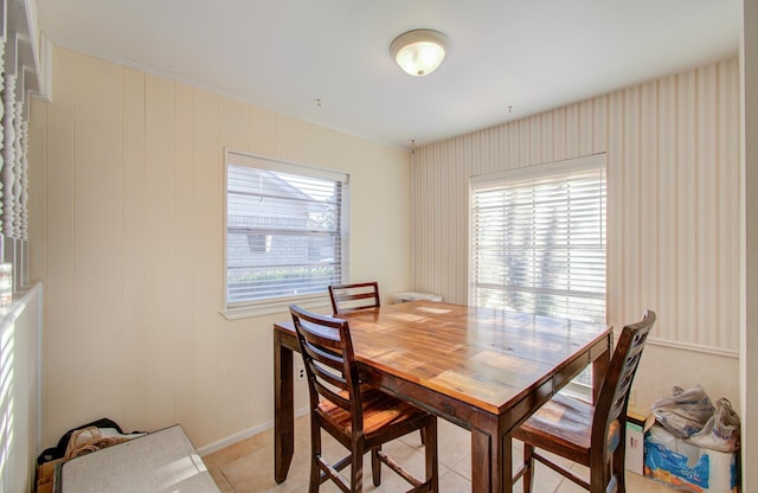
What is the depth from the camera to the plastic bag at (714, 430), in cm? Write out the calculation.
Edges: (721, 398), (721, 452)
Physical span across the line of sight ~ 28.8 cm
Span in the image = 452 - 398 = 54 px
Focal length ~ 330 px
Distance = focal length * physical span / span in the image = 330 * 28.8 / 54 = 176.0 cm
